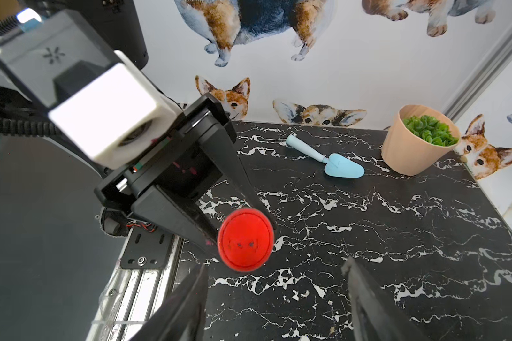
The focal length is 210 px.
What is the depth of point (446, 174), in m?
0.558
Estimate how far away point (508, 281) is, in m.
0.408
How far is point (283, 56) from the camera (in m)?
0.526
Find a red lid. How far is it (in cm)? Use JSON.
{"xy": [246, 239], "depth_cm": 12.1}
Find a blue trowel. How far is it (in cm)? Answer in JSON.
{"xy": [341, 167], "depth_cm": 51.9}
